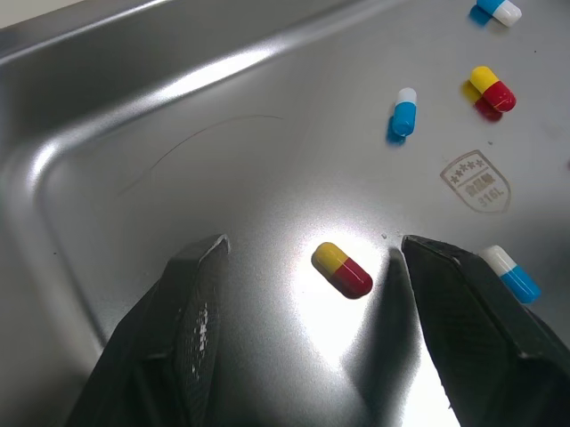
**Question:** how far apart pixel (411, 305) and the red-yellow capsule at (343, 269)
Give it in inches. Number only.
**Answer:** 0.9

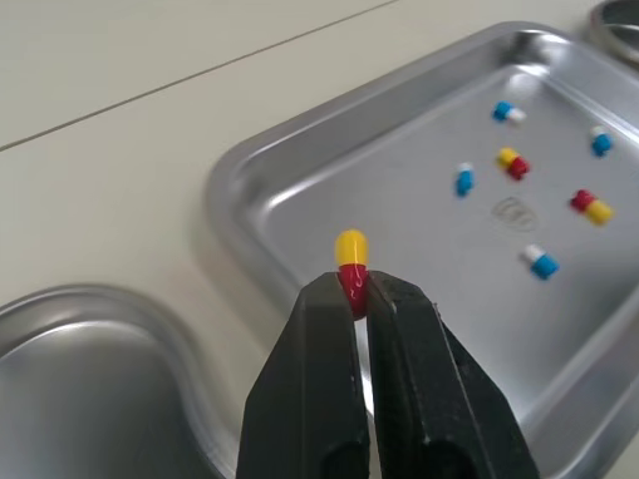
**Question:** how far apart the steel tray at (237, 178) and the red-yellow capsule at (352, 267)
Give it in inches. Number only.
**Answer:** 5.6

